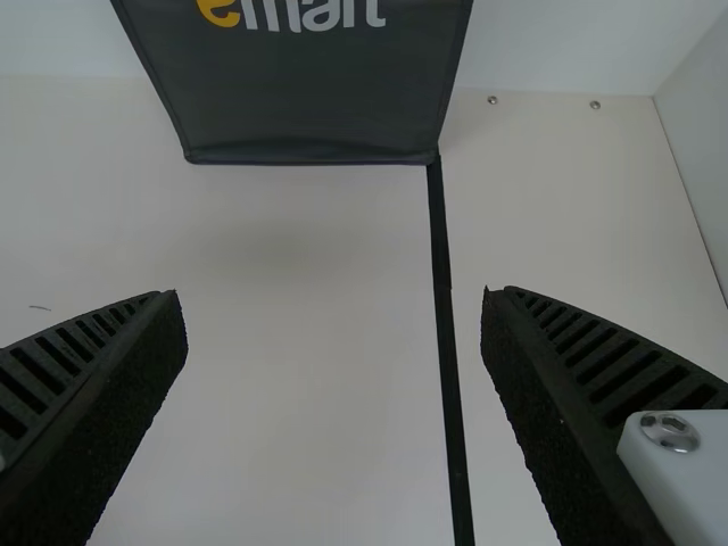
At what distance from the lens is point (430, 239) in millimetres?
495

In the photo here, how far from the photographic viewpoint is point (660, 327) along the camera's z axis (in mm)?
464

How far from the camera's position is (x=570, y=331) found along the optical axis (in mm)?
91

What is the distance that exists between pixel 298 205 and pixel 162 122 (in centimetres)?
21.2

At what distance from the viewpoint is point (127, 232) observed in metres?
0.483

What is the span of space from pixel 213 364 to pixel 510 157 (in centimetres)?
41.6

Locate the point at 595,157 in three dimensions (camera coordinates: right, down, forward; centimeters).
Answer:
(28.9, -14.4, 55.6)

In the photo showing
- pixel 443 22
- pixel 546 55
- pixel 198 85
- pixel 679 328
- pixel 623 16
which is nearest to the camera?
pixel 443 22

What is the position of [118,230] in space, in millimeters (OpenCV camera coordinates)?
(-268, -46, 484)

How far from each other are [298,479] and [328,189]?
306 mm

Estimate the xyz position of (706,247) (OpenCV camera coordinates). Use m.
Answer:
(0.394, -0.029, 0.508)

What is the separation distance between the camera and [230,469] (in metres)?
0.388

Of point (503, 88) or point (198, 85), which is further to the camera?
point (503, 88)

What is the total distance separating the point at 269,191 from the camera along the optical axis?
0.513 m

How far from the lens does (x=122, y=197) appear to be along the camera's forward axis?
0.502 m

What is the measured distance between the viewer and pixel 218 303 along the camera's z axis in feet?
1.486

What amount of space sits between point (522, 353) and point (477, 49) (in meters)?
0.550

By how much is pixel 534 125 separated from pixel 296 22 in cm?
34.7

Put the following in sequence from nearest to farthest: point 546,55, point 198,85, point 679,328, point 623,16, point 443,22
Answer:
point 443,22
point 198,85
point 679,328
point 623,16
point 546,55

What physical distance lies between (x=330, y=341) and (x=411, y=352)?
0.263ft

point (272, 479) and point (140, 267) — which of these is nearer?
point (272, 479)

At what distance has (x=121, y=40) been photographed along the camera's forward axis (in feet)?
1.742

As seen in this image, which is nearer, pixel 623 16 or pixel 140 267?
pixel 140 267
